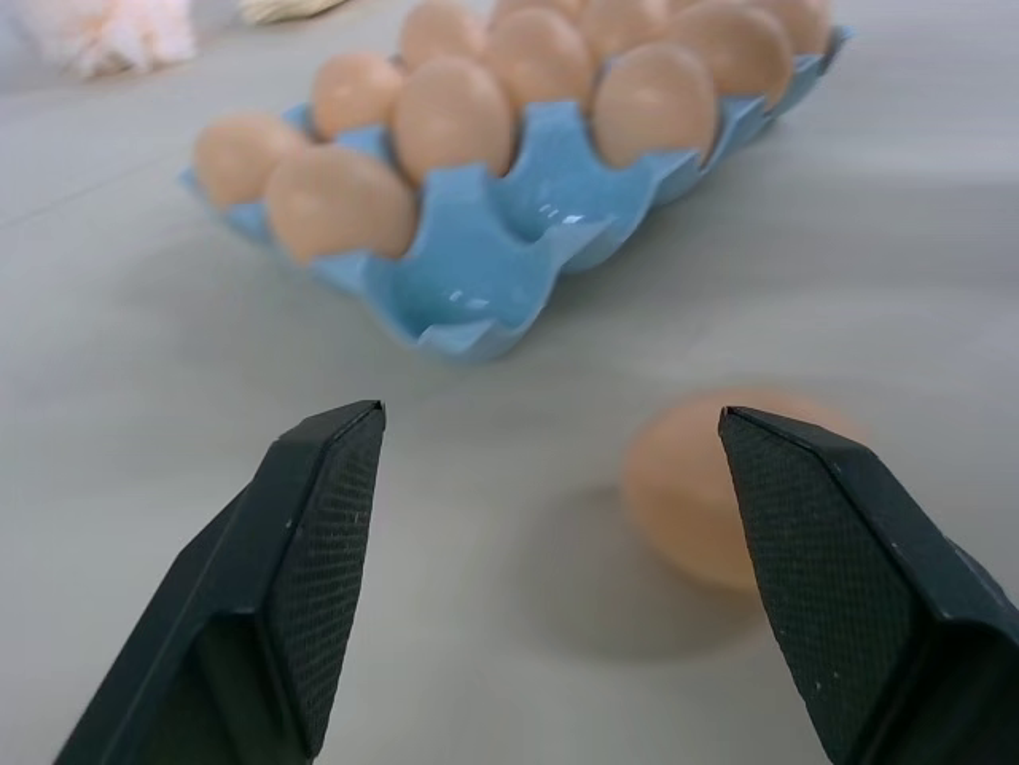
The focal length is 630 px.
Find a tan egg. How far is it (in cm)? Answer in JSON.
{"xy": [335, 200], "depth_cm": 18.5}
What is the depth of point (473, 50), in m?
0.248
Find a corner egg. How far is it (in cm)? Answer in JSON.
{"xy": [454, 118], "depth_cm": 20.0}
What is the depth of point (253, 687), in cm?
6.1
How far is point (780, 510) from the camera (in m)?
0.084
